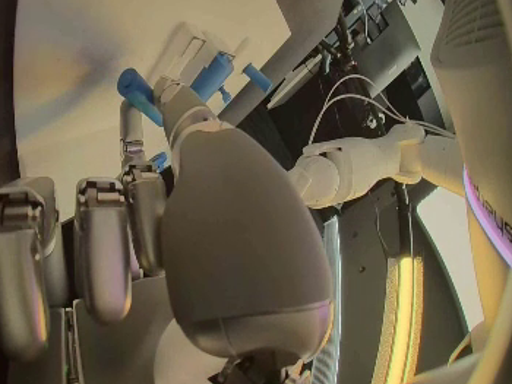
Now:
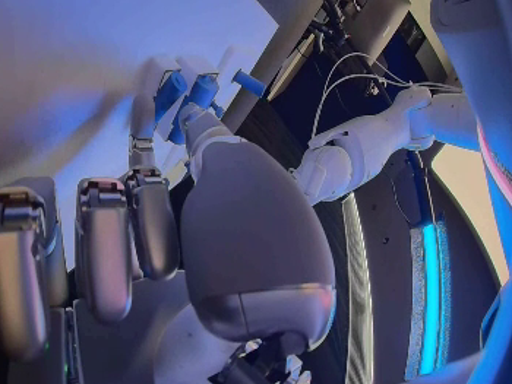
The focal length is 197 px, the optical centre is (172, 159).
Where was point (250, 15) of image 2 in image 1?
[269, 14]
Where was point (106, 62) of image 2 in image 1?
[147, 11]
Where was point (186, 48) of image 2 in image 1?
[211, 25]
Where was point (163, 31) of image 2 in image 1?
[197, 2]
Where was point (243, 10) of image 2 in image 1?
[264, 8]
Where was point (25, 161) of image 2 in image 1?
[55, 82]
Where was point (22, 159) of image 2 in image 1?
[53, 79]
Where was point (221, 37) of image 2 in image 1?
[241, 25]
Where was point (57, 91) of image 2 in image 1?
[103, 22]
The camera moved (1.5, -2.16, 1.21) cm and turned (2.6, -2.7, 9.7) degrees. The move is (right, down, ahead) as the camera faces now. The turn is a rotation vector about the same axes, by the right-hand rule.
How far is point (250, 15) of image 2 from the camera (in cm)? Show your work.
Match in image 1: (269, 14)
Lens distortion: too large to triangulate
Depth by eye ≈ 18.8 cm
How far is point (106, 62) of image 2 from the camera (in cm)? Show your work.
Match in image 1: (147, 11)
Lens distortion: too large to triangulate
Depth by eye ≈ 10.1 cm
